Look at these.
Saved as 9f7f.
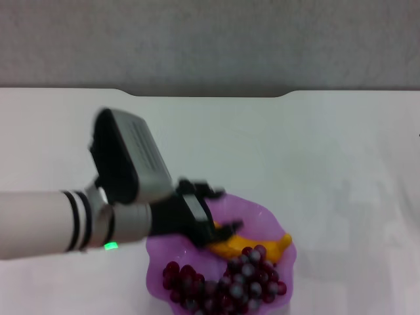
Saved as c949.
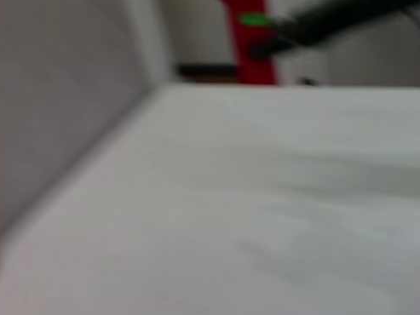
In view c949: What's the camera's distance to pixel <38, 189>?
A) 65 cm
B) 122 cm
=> A)
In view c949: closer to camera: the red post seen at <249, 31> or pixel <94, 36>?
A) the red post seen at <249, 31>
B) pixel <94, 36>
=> B)
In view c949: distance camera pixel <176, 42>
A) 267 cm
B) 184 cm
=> A)
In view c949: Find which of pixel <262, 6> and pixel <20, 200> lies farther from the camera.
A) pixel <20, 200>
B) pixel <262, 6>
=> B)
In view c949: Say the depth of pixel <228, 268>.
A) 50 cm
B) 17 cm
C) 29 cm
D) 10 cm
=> A)
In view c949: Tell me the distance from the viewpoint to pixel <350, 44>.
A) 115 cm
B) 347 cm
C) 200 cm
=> A)
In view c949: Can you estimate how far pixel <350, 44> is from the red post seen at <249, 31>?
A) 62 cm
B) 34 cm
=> A)
